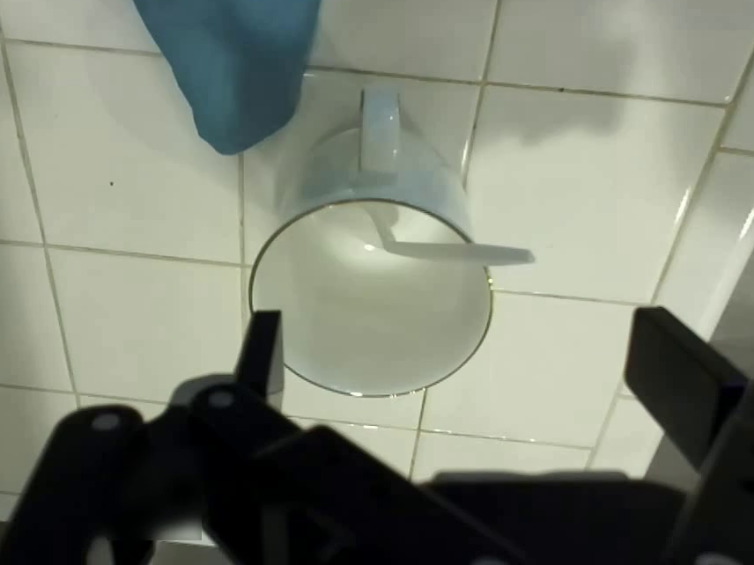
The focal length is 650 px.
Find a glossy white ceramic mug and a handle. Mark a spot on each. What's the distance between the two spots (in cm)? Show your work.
Glossy white ceramic mug: pixel (372, 264), depth ~ 31.6 cm
Handle: pixel (380, 141), depth ~ 21.6 cm
Difference across the image ~ 4.3 cm
Depth difference = 31.6 - 21.6 = 10.0 cm
Straight-line distance = sqrt(difference across the image**2 + depth difference**2) = sqrt(4.3**2 + 10.0**2) = 10.9 cm
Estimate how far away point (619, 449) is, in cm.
40.0
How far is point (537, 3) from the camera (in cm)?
27.3
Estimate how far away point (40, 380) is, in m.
0.414
